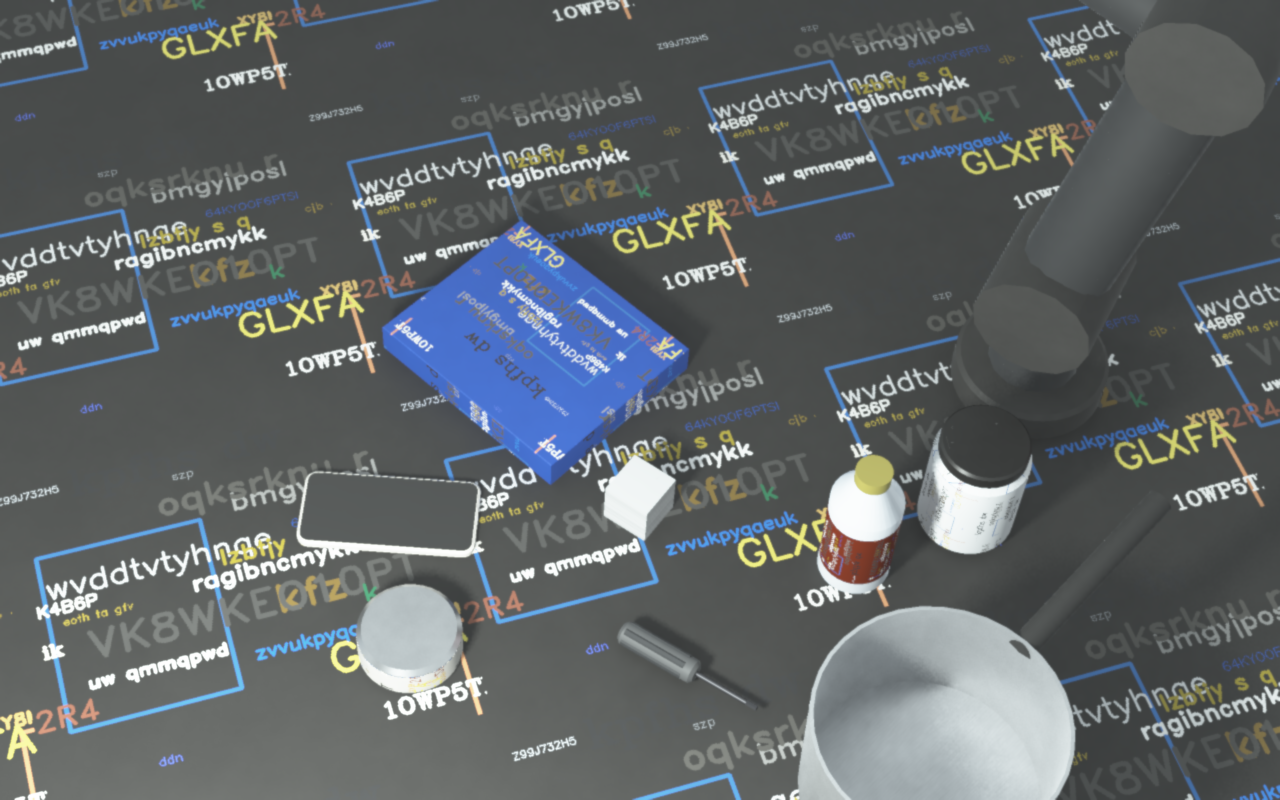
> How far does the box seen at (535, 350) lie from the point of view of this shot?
about 2.01 meters
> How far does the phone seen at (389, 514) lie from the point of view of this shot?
about 1.93 meters
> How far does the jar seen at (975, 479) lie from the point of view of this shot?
about 1.85 meters
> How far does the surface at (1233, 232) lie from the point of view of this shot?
about 2.16 meters
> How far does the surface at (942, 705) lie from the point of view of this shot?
about 1.85 meters
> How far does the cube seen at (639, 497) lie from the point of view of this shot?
about 1.91 meters
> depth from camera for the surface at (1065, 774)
about 1.70 meters
